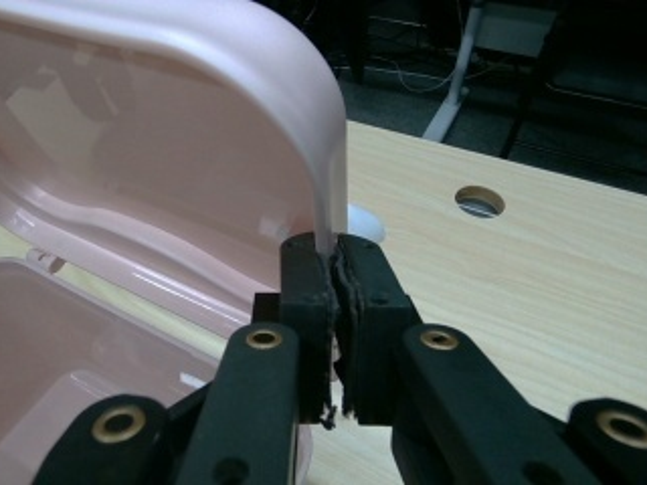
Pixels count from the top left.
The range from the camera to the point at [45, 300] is two hundred fifty-one millimetres.
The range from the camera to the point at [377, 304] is eighty millimetres.
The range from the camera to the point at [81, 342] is two hundred seventy-nine millimetres.
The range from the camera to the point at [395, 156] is five hundred twenty-three millimetres.
